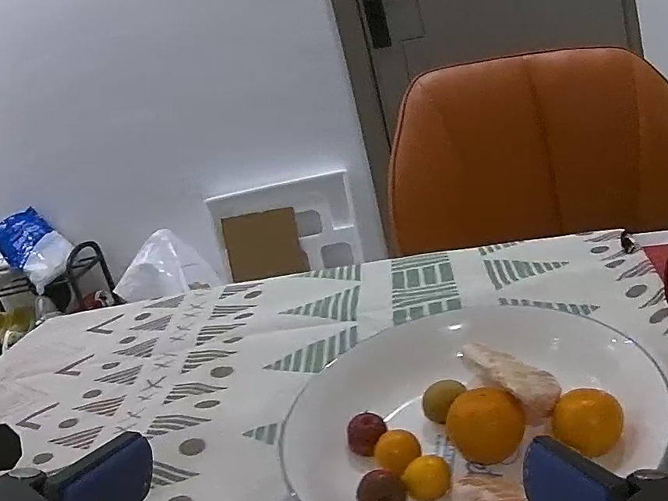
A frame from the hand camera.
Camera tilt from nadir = 69 deg
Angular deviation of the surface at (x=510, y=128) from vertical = 20 deg
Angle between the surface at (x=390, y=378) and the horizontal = 40 deg
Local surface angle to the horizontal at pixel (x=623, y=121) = 71 deg
